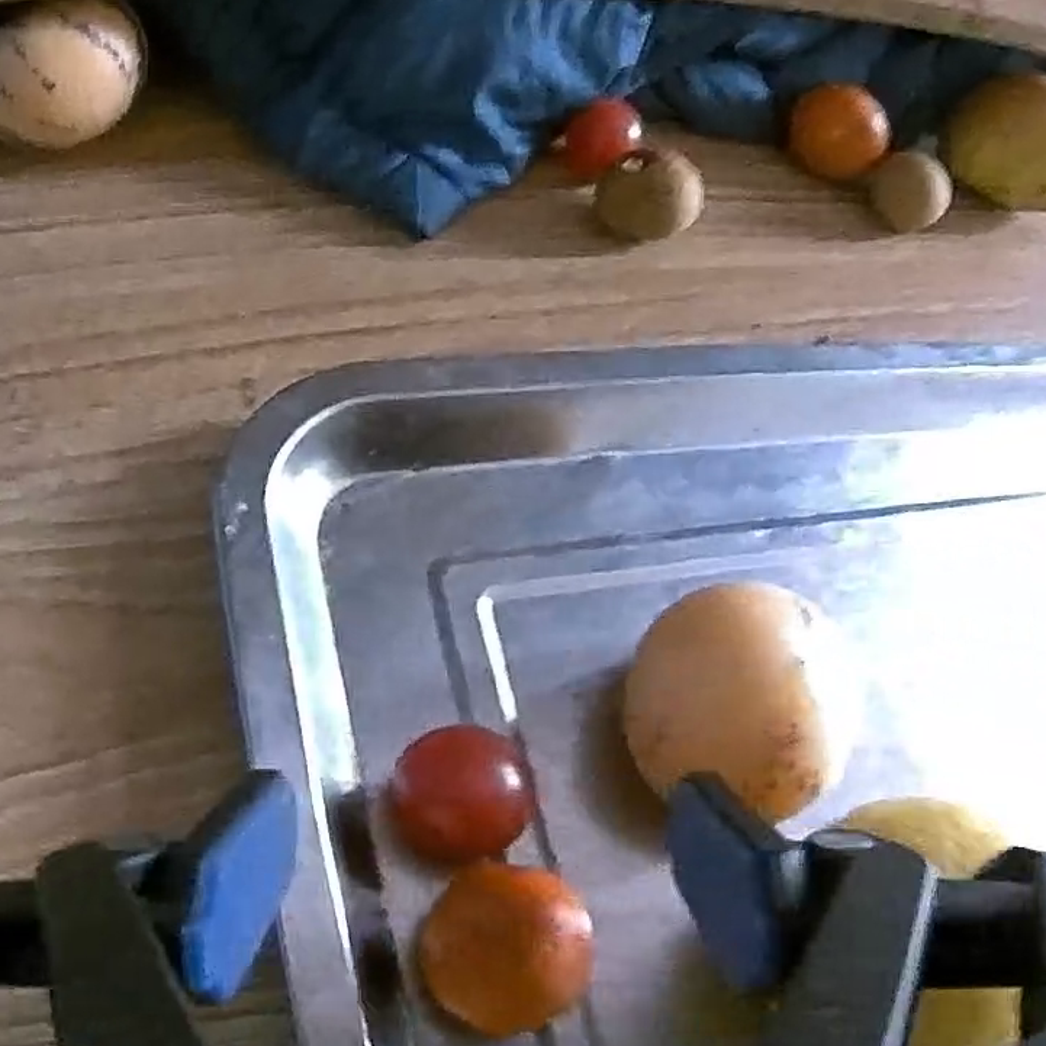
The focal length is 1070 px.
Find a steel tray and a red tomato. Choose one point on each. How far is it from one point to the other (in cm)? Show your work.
Steel tray: at (272, 544), depth ~ 20.9 cm
Red tomato: at (463, 794), depth ~ 18.7 cm
Gap in the image plane ~ 5.8 cm
Depth gap = 20.9 - 18.7 = 2.2 cm
Distance = sqrt(gap in the image plane**2 + depth gap**2) = sqrt(5.8**2 + 2.2**2) = 6.2 cm
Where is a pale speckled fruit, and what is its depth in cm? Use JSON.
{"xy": [54, 73], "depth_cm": 24.5}
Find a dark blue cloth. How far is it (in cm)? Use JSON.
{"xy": [431, 95], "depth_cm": 27.4}
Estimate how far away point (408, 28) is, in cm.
26.7
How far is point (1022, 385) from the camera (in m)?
0.29
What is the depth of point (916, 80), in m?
0.34
